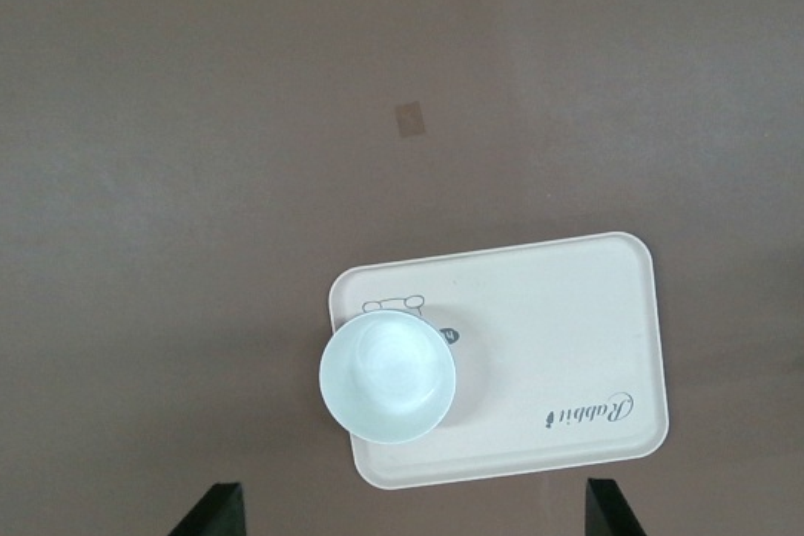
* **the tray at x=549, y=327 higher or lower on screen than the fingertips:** higher
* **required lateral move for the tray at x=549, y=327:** right
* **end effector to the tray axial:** 38.2 cm
